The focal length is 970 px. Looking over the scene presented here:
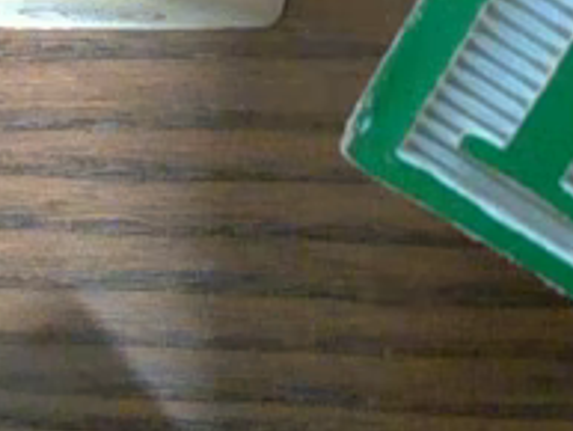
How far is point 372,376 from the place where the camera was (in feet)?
0.322

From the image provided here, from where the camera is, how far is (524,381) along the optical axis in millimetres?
93

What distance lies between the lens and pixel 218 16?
85 mm

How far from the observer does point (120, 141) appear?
10.3 cm

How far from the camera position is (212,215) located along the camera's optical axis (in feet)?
0.332

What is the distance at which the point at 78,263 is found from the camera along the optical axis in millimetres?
106

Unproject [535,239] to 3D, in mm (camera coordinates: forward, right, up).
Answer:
(62, 16, -1)

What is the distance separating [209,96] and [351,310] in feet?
0.083

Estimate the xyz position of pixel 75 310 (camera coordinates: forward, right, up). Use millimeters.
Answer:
(107, -21, -10)

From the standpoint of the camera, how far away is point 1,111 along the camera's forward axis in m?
0.107

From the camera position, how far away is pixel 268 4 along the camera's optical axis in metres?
0.092

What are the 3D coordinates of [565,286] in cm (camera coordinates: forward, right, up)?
(6.2, 1.8, -0.5)

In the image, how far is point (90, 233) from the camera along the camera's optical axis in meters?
0.105

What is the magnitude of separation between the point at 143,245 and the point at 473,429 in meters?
0.038
